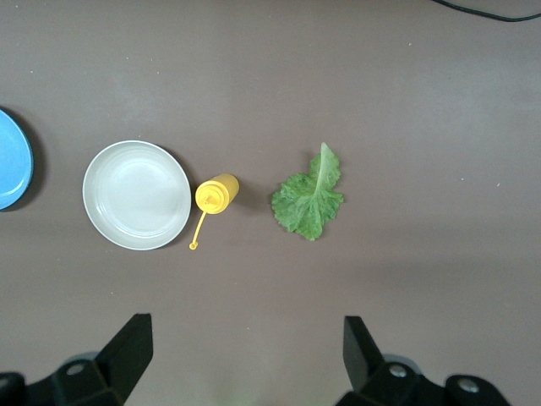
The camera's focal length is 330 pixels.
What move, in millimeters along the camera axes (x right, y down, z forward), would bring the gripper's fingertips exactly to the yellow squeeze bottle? -67, -74, 282
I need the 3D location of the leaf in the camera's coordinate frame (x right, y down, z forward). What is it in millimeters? 58, -2, 578
